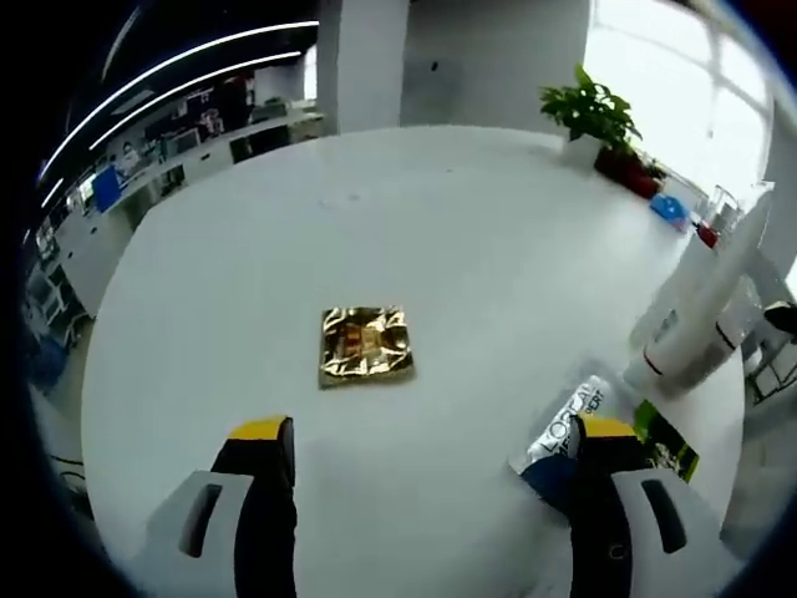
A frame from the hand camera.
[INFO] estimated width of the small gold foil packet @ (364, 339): 6.1 centimetres
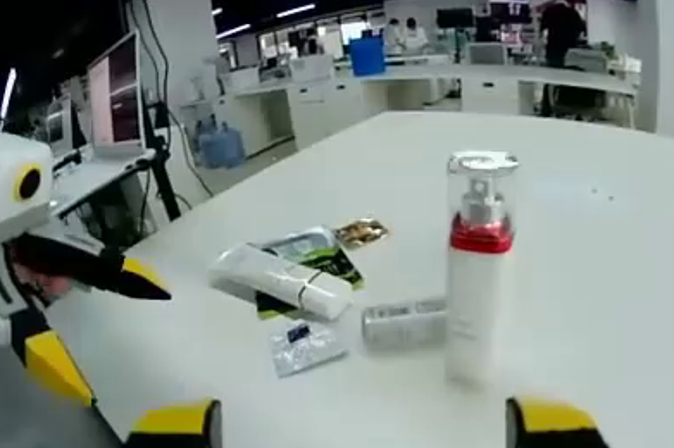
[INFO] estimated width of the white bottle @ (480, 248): 3.5 centimetres
